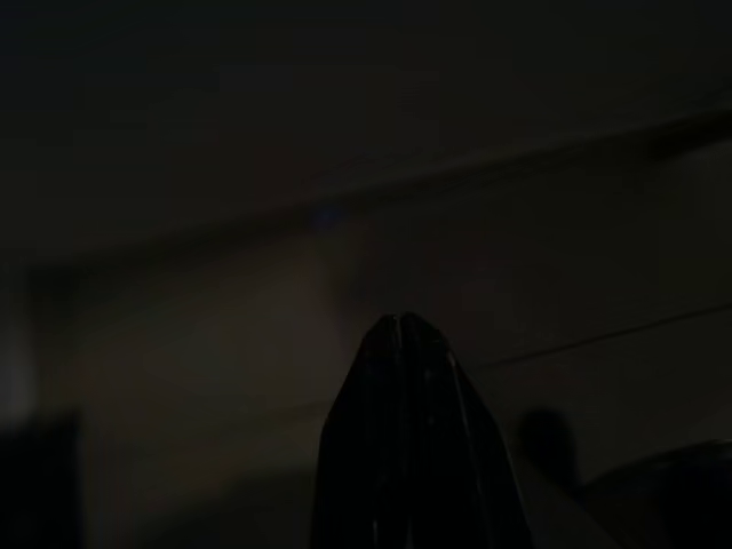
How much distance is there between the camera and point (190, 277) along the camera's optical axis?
2.408 feet

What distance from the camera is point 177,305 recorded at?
2.391ft

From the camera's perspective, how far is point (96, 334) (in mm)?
721

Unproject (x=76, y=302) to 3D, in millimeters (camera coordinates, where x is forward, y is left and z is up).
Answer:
(730, 468, -39)

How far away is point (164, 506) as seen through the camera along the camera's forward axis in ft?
2.121

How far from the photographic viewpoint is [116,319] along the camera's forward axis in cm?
72.6

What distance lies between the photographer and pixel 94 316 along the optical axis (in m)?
0.727

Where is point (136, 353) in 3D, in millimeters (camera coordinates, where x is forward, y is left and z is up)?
(716, 362, -119)

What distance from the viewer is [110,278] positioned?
29.06 inches

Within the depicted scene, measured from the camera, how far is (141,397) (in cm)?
70.0

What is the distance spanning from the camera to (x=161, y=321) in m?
0.725
